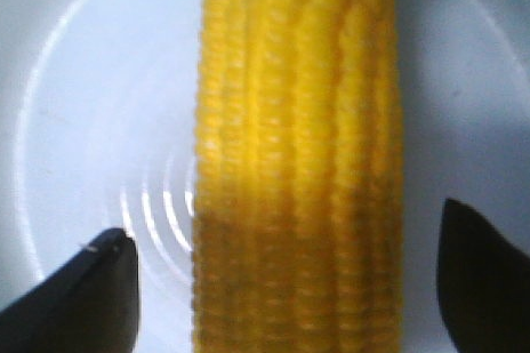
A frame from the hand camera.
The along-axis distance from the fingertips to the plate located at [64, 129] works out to 2.4 in.
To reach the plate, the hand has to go left.
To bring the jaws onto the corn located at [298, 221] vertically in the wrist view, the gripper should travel 0.5 in up.
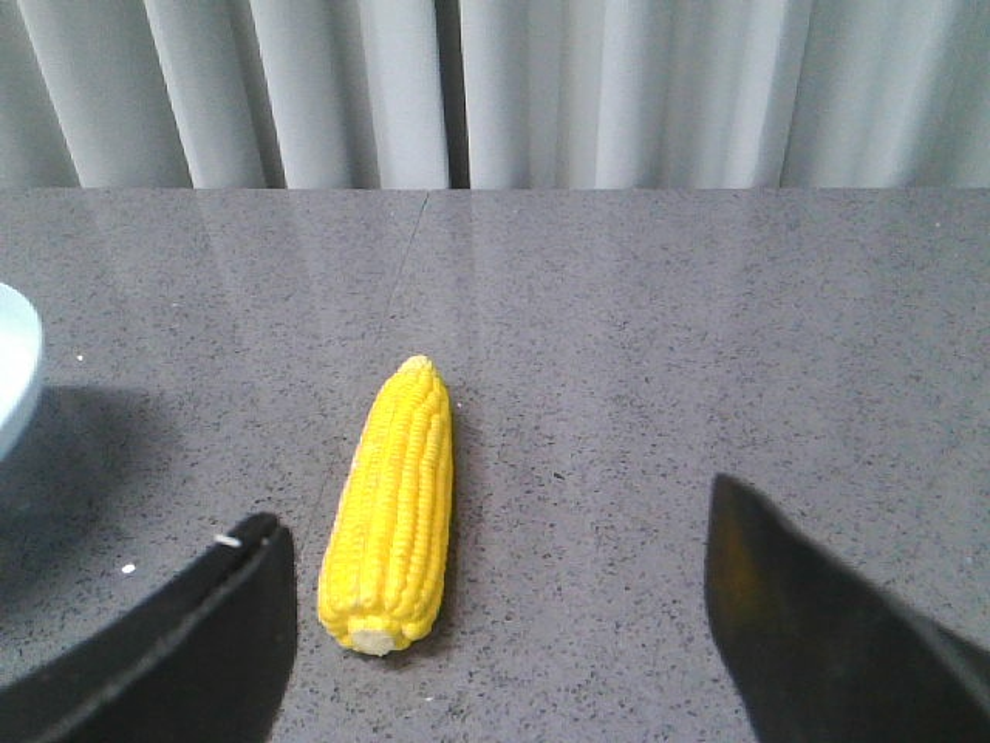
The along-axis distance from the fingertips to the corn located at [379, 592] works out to 5.8 in.
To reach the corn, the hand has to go left.
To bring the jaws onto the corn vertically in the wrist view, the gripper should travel 4.7 in down.
